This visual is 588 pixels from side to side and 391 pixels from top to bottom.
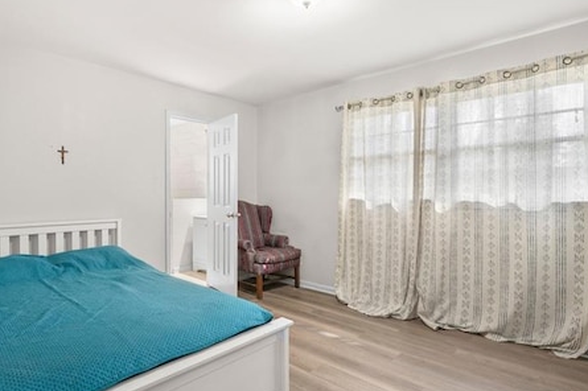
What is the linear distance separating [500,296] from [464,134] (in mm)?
1373

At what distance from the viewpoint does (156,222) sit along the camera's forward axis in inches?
140

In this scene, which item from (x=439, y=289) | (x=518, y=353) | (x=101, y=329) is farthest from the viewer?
(x=439, y=289)

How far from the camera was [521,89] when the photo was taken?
3024 mm

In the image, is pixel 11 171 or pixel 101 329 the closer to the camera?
pixel 101 329

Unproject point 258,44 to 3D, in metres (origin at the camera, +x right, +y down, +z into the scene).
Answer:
(-0.32, -1.26, 2.86)

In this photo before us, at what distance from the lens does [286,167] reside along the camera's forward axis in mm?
4593

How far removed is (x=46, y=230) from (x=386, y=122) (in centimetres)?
333

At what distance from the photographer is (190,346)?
1.45 meters

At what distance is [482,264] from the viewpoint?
3.17m

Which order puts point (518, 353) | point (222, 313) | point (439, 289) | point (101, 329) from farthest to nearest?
point (439, 289) → point (518, 353) → point (222, 313) → point (101, 329)

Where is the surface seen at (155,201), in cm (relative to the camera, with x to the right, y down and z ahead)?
(-152, 7, 355)

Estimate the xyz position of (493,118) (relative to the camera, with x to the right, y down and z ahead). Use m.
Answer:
(1.60, -0.64, 3.13)

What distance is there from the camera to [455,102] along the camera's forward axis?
331 centimetres

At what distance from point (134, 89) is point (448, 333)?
3.72 m

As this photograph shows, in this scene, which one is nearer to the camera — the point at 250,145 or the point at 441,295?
the point at 441,295

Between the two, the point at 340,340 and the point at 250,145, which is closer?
the point at 340,340

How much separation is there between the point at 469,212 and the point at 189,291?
8.09ft

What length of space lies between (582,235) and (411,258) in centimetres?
120

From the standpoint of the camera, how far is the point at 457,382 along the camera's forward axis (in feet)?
7.71

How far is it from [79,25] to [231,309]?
2.30 m

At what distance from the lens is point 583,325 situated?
2.77 metres

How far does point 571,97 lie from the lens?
112 inches
